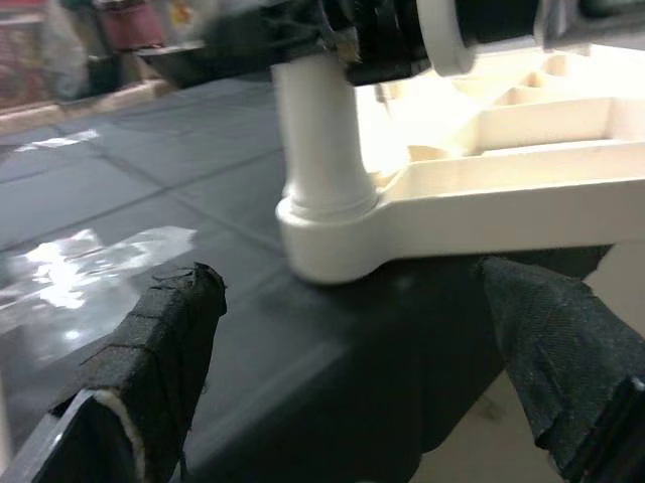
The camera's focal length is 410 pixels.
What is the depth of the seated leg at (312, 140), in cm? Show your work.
Actual span ≈ 3.8 cm
Endpoints: (284, 147), (358, 131)
Apparent span = √((358 − 284)² + (147 − 131)²) = 76 px
Distance = focal length × actual span / apparent span = 410 × 3.8 / 76 = 20.5 cm
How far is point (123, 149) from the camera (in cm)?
53.2
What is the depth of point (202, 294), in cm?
8.7
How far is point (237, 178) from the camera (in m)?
0.394
